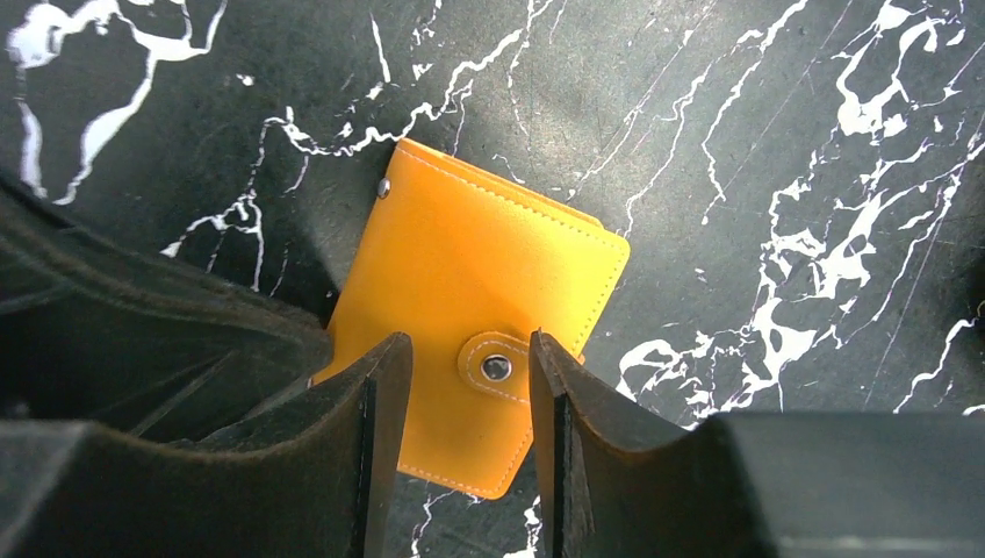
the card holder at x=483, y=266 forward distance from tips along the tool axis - 2 cm
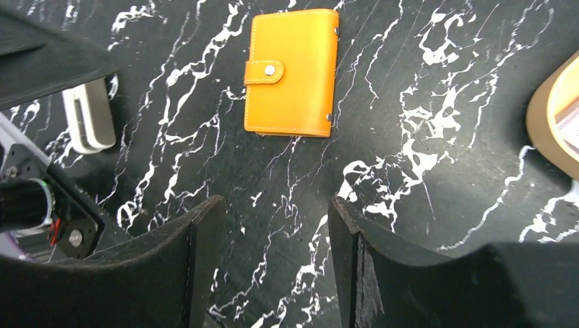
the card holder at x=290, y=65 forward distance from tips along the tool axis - 15 cm
